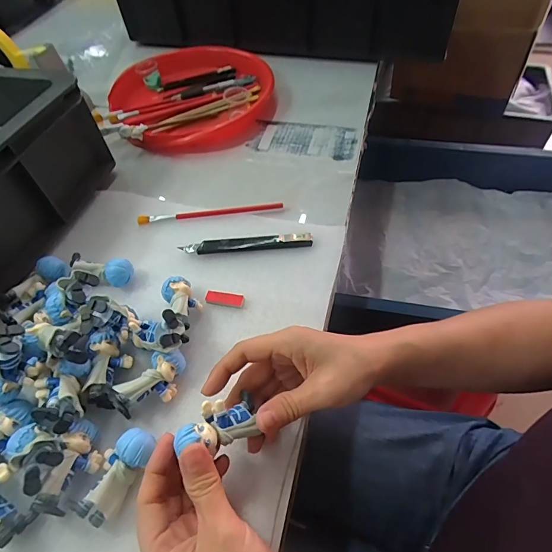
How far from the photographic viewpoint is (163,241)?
0.423 m

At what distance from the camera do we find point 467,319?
0.328m

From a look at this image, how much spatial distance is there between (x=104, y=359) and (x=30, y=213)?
206mm

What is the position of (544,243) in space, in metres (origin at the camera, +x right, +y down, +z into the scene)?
(0.482, -0.059, 0.687)

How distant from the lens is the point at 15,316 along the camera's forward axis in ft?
1.136

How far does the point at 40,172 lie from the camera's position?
39.5 cm

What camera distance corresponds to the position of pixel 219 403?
24.8cm

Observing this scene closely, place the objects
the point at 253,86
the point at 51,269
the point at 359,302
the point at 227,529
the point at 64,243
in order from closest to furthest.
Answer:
1. the point at 227,529
2. the point at 51,269
3. the point at 64,243
4. the point at 359,302
5. the point at 253,86

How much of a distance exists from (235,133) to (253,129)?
1.13 inches

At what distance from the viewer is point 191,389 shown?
0.321m

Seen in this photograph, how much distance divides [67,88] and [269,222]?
259 millimetres

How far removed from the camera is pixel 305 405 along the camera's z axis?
0.848ft

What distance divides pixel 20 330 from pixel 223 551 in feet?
0.692

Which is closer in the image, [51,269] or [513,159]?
[51,269]

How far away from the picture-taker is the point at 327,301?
14.43 inches

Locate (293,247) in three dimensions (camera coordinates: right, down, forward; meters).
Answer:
(0.019, -0.031, 0.406)

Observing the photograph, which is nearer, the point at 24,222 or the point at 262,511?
the point at 262,511

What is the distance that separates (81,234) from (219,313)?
204 mm

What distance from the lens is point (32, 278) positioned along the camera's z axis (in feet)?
1.248

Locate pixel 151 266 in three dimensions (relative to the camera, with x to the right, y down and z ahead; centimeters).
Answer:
(-13.2, -1.0, 40.7)

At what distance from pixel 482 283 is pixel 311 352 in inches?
19.46

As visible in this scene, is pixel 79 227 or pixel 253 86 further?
pixel 253 86

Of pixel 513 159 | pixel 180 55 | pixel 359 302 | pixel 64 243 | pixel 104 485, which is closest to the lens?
pixel 104 485
